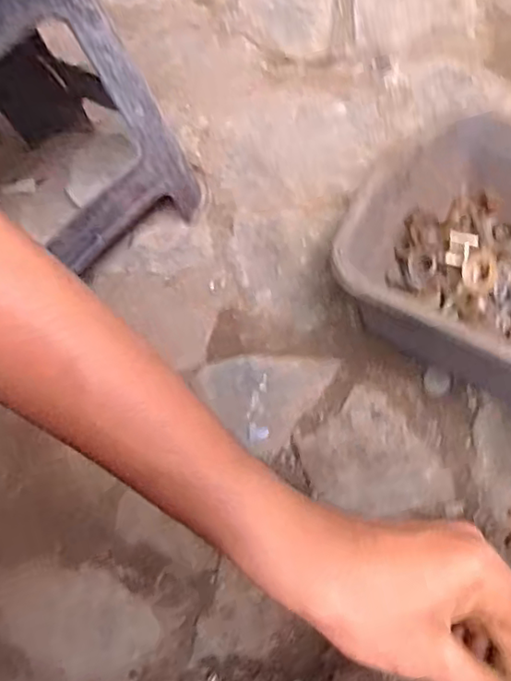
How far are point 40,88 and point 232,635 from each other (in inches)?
24.51

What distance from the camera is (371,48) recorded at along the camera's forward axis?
0.85 metres

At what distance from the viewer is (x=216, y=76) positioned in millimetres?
870

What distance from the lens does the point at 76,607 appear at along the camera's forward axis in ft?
1.83

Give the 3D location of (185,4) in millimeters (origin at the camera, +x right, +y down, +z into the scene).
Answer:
(-72, -438, 960)

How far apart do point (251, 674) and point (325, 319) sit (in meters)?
0.35

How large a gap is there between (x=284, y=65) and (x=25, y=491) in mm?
612

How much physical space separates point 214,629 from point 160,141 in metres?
0.47

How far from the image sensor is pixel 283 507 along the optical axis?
0.23m

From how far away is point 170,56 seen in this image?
2.952 ft

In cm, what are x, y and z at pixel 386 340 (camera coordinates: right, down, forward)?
(13.8, 0.5, 60.7)

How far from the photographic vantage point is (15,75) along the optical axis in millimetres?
779

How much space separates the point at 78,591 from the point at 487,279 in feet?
1.57

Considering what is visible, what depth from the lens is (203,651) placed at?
1.660 ft

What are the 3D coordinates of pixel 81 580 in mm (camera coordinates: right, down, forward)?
(-154, 227, 569)

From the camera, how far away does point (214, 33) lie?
91.0 centimetres

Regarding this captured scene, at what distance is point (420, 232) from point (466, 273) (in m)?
0.06

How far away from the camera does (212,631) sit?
514 mm
